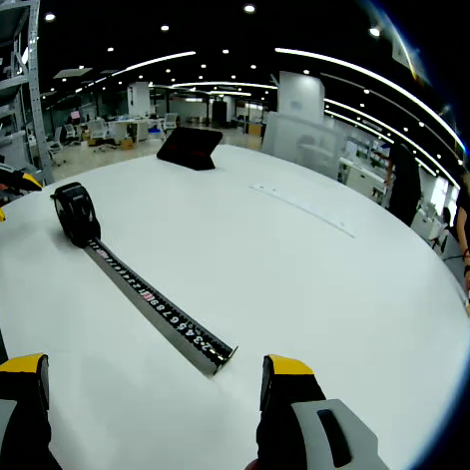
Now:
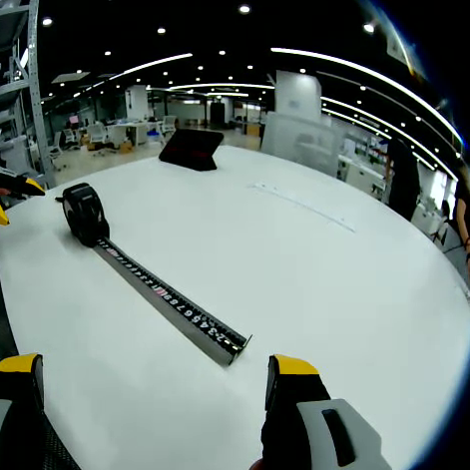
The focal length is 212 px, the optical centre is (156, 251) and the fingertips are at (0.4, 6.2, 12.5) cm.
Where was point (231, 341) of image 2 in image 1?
[216, 350]
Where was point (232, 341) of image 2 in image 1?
[217, 351]
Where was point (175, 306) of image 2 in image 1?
[161, 312]
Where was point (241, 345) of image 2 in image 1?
[227, 356]
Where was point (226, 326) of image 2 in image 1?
[212, 335]
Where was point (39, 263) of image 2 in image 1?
[32, 262]
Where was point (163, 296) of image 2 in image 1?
[149, 301]
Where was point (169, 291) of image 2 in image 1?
[156, 296]
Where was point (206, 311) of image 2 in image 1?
[192, 319]
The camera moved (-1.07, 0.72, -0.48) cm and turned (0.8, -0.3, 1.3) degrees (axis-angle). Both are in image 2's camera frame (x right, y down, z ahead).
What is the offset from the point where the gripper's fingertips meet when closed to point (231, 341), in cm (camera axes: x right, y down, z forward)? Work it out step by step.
In image 1: (216, 350)
Lens distortion: too large to triangulate
Depth ≈ 16.4 cm
Right of the camera ≈ 6.5 cm
Down from the camera ≈ 7.8 cm
Offset = (right, down, depth) - fingertips = (6.5, 7.8, 16.4) - (0.4, 6.2, 12.5) = (6.1, 1.6, 3.9) cm
Would closing now pinch that exact spot? no
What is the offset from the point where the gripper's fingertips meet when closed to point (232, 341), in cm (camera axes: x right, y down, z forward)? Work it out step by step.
In image 1: (217, 351)
Lens distortion: too large to triangulate
Depth ≈ 16.4 cm
Right of the camera ≈ 6.6 cm
Down from the camera ≈ 7.8 cm
Offset = (right, down, depth) - fingertips = (6.6, 7.8, 16.4) - (0.4, 6.2, 12.5) = (6.2, 1.6, 3.9) cm
Would closing now pinch that exact spot? no
